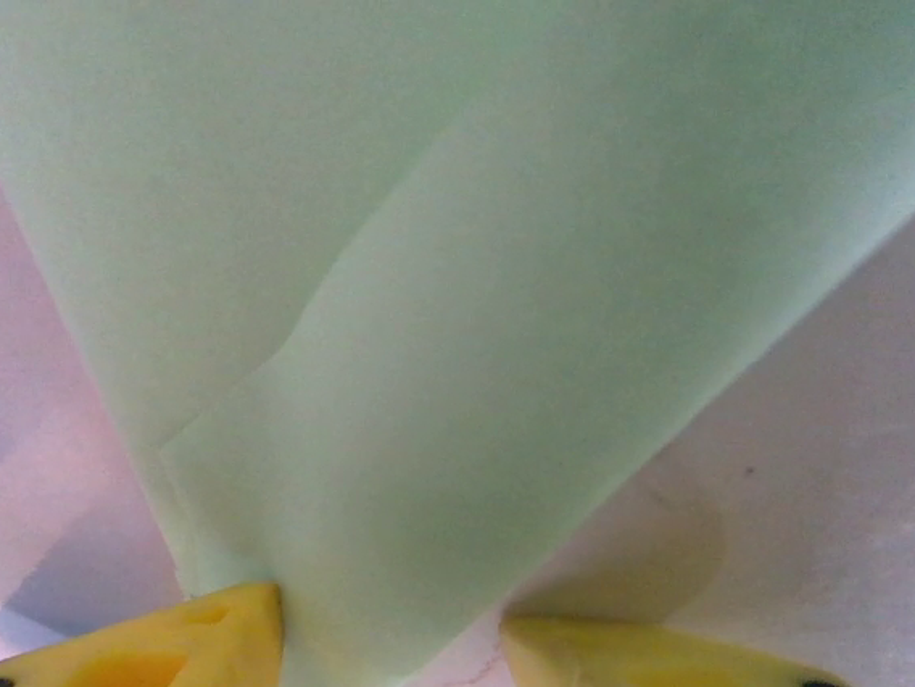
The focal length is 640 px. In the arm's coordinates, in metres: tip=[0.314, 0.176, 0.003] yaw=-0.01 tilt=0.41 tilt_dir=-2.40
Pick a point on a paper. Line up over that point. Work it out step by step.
Paper: pixel (424, 323)
Going straight down, the gripper lands at: (413, 613)
Gap right in the image ≈ 0.001 m
Gap up in the image ≈ 0.056 m
Image right, in the arm's axes = (cos(yaw), sin(yaw)) = (cos(-0.01), sin(-0.01)) = (1.000, -0.010)
Image up, in the arm's axes = (-sin(yaw), cos(yaw)) = (0.010, 1.000)
Move = gap right × image right + gap up × image up = 0.001 × (1.000, -0.010) + 0.056 × (0.010, 1.000) = (0.002, 0.056) m
Target = tip + move = (0.314, 0.176) + (0.002, 0.056) = (0.316, 0.232) m
Distance to move = √(0.002² + 0.056²) = 0.056 m
Lined up already (within 0.02 m)? 0.056 ≥ 0.02, so no
